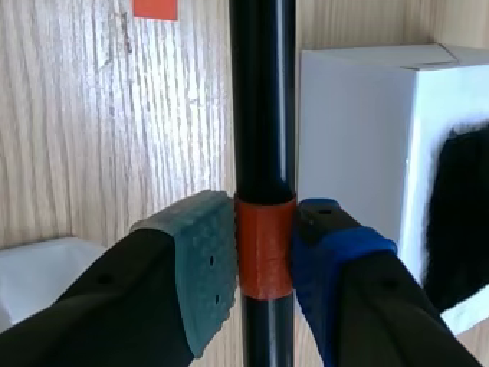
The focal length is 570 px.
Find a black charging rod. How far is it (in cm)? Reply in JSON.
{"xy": [262, 30], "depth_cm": 9.4}
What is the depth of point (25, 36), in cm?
20.3
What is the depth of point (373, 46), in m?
0.31
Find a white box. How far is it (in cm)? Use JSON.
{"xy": [409, 146], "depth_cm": 24.2}
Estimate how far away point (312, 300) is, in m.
0.10
